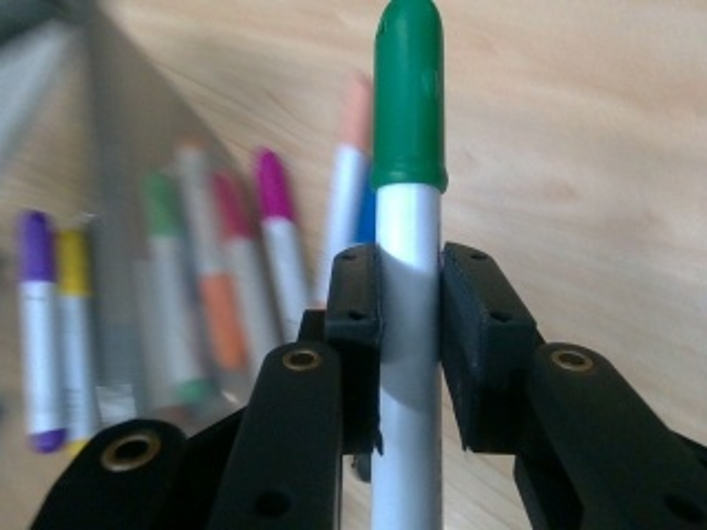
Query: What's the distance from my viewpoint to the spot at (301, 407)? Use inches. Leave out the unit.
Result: 2.5
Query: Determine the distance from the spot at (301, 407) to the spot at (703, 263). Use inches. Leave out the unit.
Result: 7.8
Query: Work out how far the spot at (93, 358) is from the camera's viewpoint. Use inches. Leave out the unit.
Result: 10.6
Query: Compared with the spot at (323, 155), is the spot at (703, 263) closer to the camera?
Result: Yes.
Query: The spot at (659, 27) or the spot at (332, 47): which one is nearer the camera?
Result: spot at (659, 27)
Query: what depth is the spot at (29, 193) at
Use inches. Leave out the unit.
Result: 13.3
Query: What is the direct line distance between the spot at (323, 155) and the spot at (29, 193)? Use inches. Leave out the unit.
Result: 8.7
